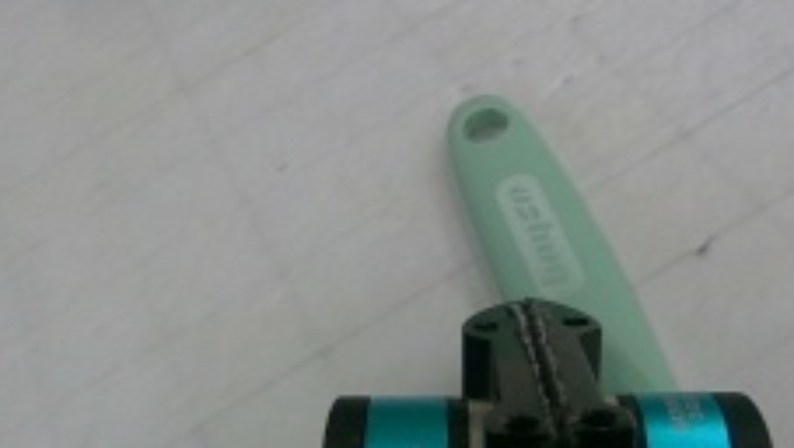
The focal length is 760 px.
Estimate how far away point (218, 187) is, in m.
0.143
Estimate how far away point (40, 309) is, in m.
0.139
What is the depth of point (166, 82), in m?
0.162
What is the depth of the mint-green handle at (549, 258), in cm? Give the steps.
Actual size: about 1.8 cm
Edge pixels: (496, 289), (599, 229)
Apparent size = sqrt((599 - 496)^2 + (289 - 229)^2) = 119 px
Distance from the camera = focal length * actual size / apparent size = 760 * 1.8 / 119 = 11.5 cm
